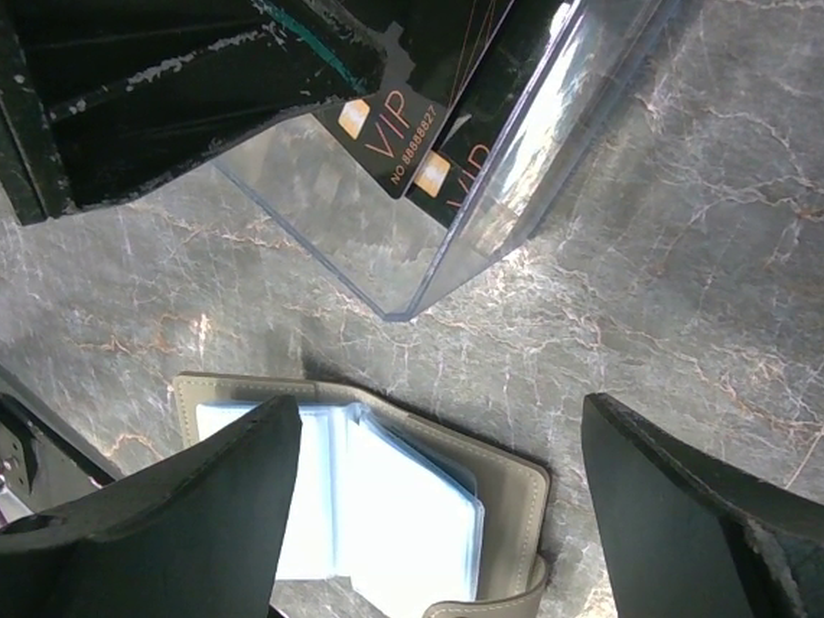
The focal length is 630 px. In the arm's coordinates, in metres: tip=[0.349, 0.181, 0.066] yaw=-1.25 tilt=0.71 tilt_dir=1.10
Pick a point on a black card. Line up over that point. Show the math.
Black card: at (433, 25)
Where the gripper would land: (540, 325)
Error right in the image ≈ -0.023 m
Error up in the image ≈ 0.085 m
Image right, in the arm's axes = (cos(yaw), sin(yaw)) = (cos(-1.25), sin(-1.25)) = (0.315, -0.949)
Image up, in the arm's axes = (-sin(yaw), cos(yaw)) = (0.949, 0.315)
Move = error right · image right + error up · image up = -0.023 · (0.315, -0.949) + 0.085 · (0.949, 0.315) = (0.073, 0.049) m
Goal = tip + move = (0.349, 0.181) + (0.073, 0.049) = (0.422, 0.230) m
Distance to move = √(0.073² + 0.049²) = 0.088 m
Lined up before the move (within 0.02 m)? 0.088 ≥ 0.02, so no
